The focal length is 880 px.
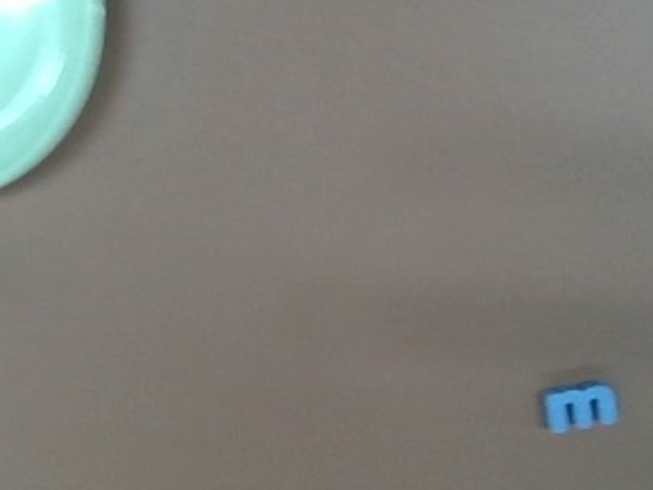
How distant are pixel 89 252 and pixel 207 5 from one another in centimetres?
14.7

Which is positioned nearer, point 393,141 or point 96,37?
point 96,37

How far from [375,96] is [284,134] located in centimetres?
5.2

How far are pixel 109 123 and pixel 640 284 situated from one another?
30.1 centimetres

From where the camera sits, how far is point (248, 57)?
455 mm

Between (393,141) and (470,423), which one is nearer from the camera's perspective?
(393,141)

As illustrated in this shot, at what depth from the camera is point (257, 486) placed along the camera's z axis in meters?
0.506

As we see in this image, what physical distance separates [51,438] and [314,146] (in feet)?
0.732

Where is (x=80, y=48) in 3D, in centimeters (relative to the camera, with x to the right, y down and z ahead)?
(-12.5, -9.9, 43.7)

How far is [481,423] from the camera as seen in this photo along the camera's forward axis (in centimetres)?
50.3

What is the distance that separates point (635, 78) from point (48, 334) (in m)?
0.345

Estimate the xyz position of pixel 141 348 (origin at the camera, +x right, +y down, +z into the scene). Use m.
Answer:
(-0.103, 0.057, 0.487)

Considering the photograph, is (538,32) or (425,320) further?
(425,320)

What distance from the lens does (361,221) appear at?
1.560 feet

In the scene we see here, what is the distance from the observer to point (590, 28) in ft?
1.502

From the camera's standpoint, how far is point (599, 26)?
0.458 m

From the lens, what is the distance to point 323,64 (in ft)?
1.499

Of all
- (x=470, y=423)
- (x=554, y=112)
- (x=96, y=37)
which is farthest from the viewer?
(x=470, y=423)

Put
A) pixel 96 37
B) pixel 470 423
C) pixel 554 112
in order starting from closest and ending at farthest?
pixel 96 37
pixel 554 112
pixel 470 423

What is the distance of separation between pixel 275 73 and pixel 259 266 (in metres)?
0.104

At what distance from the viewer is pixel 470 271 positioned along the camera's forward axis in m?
0.484

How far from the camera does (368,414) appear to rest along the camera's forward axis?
1.638 feet

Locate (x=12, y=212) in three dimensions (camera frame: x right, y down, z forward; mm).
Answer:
(-170, -18, 468)
